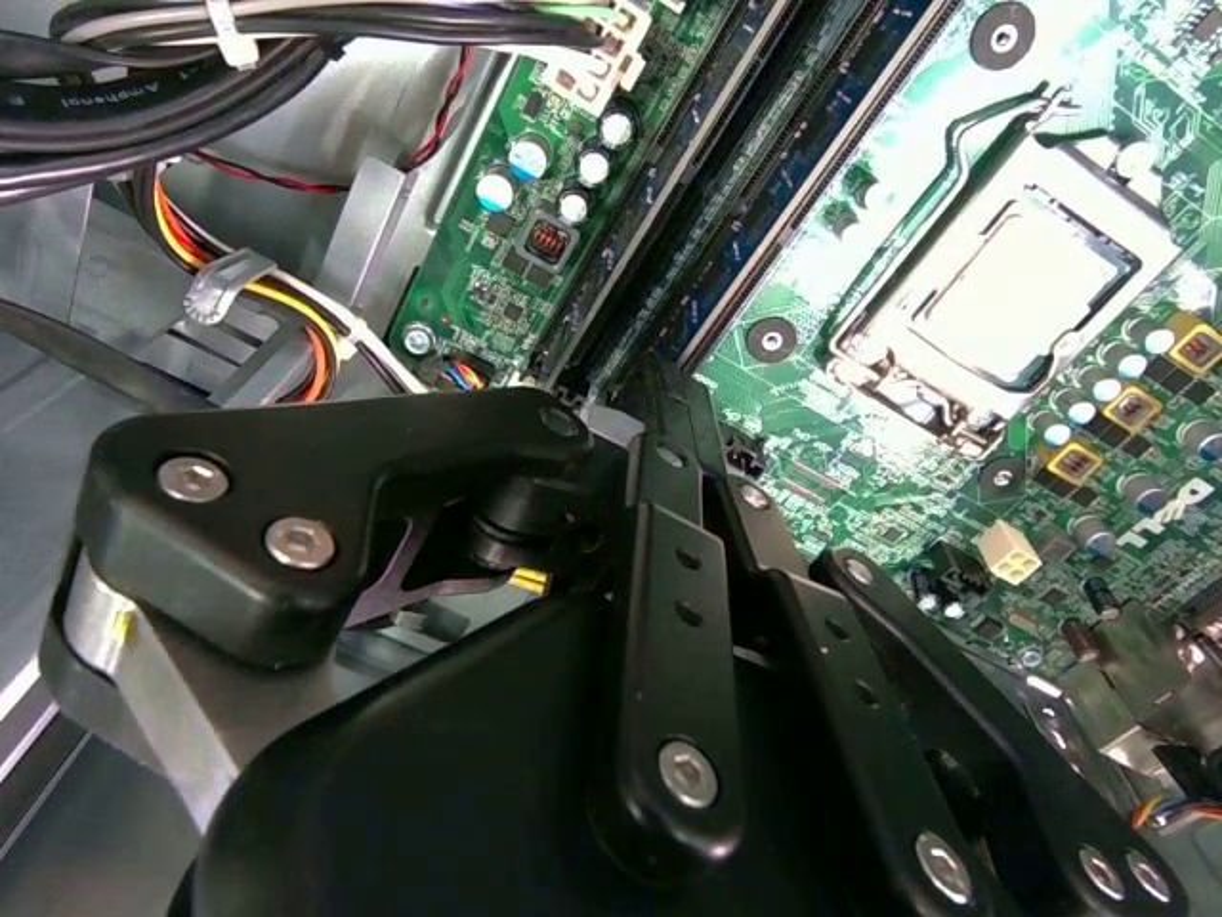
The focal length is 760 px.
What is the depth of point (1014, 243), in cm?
16.2
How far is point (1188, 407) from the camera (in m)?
0.186
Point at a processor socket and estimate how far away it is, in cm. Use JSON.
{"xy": [1041, 247], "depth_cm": 16.2}
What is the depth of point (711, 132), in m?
0.151
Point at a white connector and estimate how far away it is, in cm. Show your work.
Location: (1007, 553)
Opposite edges: (988, 530), (1027, 577)
Size in pixels = sqrt((1027 - 988)^2 + (577 - 530)^2) = 61 px
Actual size ≈ 1.6 cm
Distance = focal length * actual size / size in pixels = 760 * 1.6 / 61 = 19.9 cm
